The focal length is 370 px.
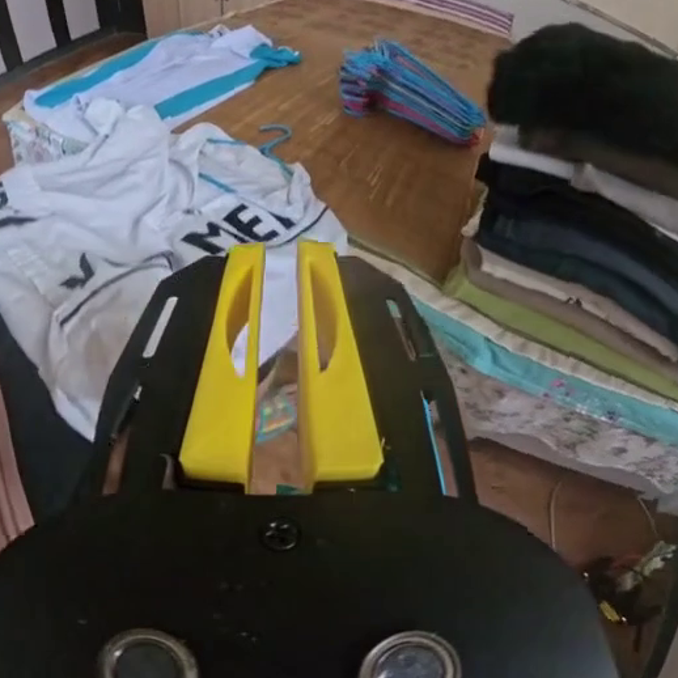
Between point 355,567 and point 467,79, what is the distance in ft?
5.82

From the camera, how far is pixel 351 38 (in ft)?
4.51

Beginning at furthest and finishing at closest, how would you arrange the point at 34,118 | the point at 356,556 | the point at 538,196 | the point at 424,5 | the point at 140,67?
the point at 424,5 > the point at 140,67 > the point at 34,118 > the point at 538,196 > the point at 356,556

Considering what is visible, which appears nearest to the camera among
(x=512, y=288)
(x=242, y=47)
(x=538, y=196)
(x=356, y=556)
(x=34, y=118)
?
(x=356, y=556)

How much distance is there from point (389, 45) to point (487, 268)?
3.133ft

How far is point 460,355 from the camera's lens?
72.0 centimetres

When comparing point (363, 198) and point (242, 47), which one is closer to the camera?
point (363, 198)

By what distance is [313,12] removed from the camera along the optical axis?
1.61 meters

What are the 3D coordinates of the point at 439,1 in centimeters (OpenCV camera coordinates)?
(84.6, -230.6, 184.7)

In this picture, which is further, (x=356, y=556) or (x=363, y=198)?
(x=363, y=198)

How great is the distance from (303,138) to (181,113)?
14.84 inches

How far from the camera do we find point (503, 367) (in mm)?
714

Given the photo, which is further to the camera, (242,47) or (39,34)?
(39,34)

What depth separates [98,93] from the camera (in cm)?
83.8

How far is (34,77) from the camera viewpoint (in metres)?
2.16

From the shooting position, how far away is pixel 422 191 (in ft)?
2.68

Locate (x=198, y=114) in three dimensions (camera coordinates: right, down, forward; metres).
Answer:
(-0.388, -0.619, 0.839)

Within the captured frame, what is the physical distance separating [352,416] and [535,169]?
0.49m

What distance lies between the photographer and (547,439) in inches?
35.79

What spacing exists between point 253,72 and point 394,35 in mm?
1050

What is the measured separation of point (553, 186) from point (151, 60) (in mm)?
1439

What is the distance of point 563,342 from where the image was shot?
66.7 cm

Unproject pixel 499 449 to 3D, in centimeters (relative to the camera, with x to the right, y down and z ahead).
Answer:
(57.6, 41.3, 126.9)
